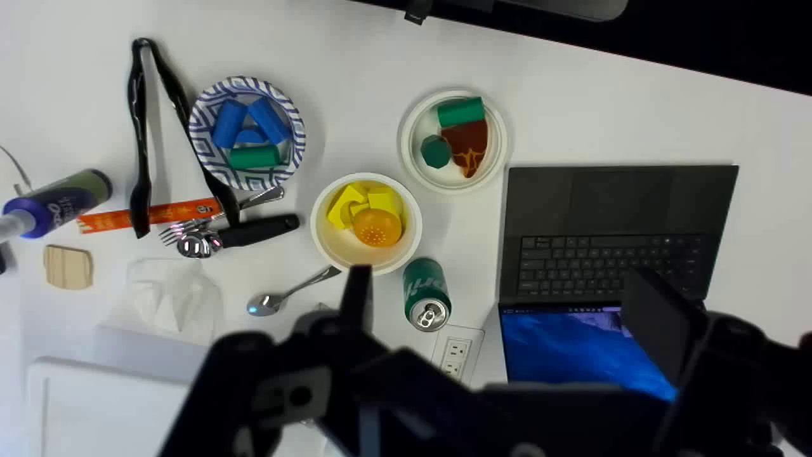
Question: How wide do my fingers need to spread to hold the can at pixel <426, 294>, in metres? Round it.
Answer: About 0.06 m across.

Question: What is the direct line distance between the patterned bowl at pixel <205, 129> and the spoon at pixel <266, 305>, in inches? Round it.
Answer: Close to 11 in.

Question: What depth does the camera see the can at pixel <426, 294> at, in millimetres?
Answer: Looks like 616 mm.

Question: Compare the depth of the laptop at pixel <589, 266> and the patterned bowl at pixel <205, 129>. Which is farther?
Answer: Probably the laptop.

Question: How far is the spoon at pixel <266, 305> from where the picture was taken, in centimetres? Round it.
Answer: The spoon at pixel <266, 305> sits about 73 cm away.

